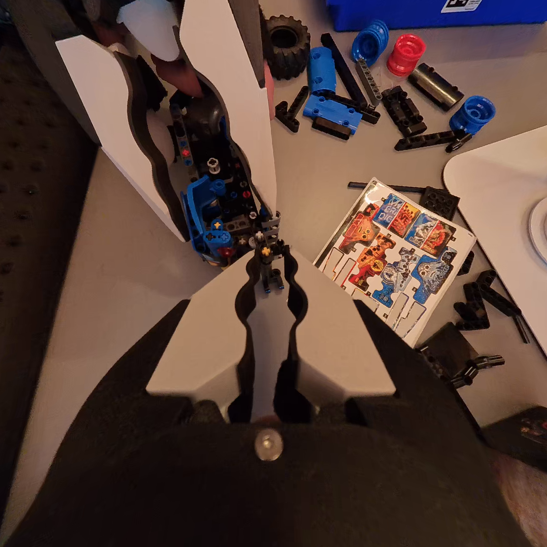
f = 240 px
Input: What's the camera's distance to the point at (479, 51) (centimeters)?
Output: Around 28.5 centimeters.
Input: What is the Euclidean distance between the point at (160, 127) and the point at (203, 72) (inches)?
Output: They're about 2.6 inches apart.
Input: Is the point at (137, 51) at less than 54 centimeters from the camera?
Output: Yes
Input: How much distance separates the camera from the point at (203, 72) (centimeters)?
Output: It's about 11.0 centimeters away.
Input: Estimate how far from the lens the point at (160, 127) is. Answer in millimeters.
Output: The camera is 160 millimeters from the point at (160, 127).
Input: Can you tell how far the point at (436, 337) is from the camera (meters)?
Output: The depth is 0.202 meters.
